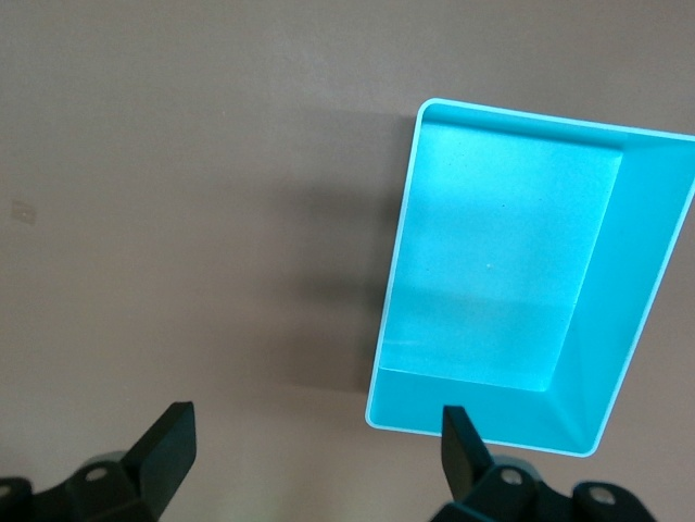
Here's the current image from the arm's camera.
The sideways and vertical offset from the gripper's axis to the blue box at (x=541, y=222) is 22.2 cm to the right and 6.9 cm up.
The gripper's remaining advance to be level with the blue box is 30.1 cm.
